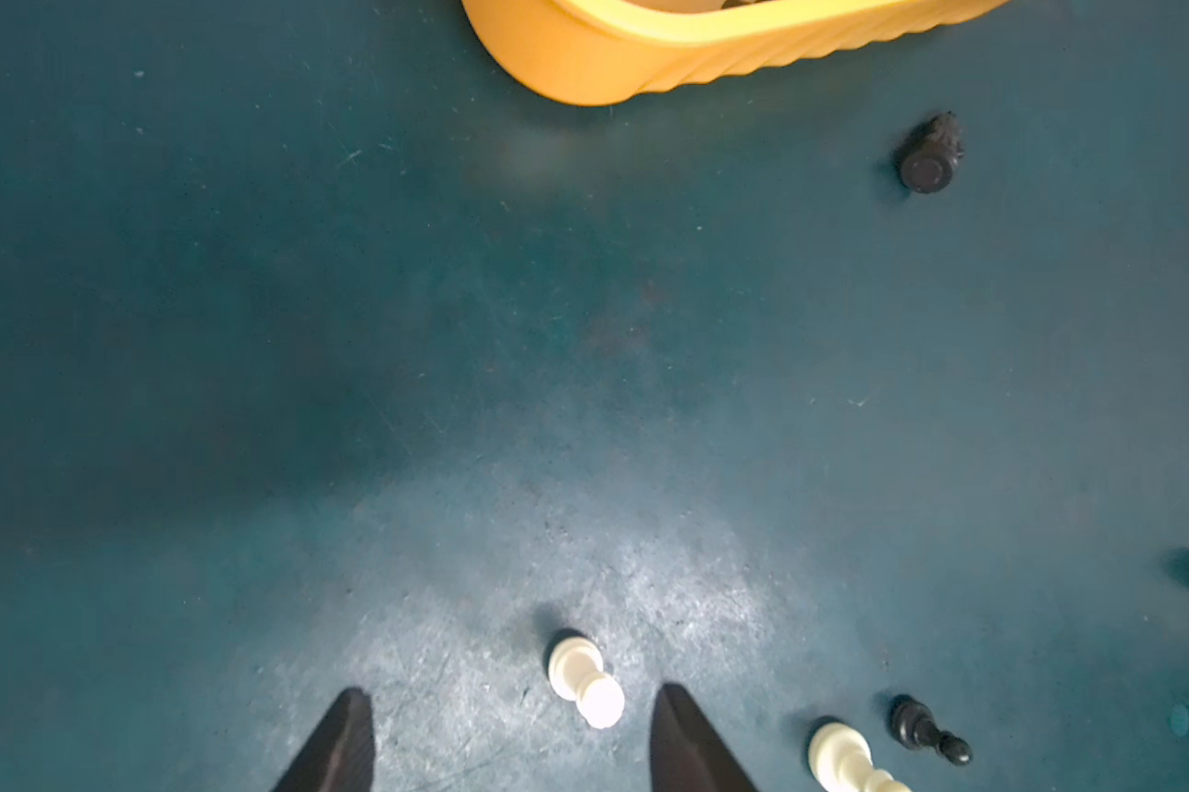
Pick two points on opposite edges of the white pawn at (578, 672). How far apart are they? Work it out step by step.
Real size ≈ 2.7 cm
Edges: (559, 641), (610, 726)
Apparent size = √((610 − 559)² + (726 − 641)²) = 99 px
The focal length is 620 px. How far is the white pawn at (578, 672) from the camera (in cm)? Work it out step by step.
Distance from the camera = focal length × real size ÷ apparent size = 620 × 2.7 ÷ 99 = 16.9 cm
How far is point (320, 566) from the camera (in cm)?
17.9
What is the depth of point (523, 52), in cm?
17.4
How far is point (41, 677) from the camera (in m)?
0.162
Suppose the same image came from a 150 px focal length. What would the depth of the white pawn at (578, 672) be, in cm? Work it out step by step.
Distance from the camera = focal length × real size ÷ apparent size = 150 × 2.7 ÷ 99 = 4.1 cm
